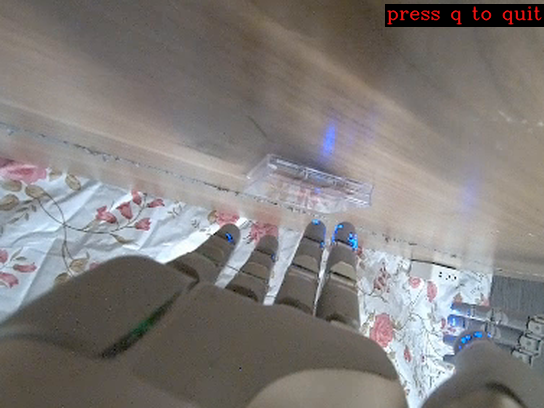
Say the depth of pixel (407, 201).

The depth is 21.8 centimeters.

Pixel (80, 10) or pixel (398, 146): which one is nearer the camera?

Pixel (80, 10) is nearer.

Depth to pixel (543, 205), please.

I'd say 15.8 centimeters.

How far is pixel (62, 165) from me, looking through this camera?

Maybe 42.6 centimeters.

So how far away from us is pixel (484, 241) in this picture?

Estimated at 31.1 centimeters.

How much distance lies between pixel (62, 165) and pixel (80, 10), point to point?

That's roughly 38.1 centimeters.

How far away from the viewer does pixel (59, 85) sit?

I'd say 15.9 centimeters.

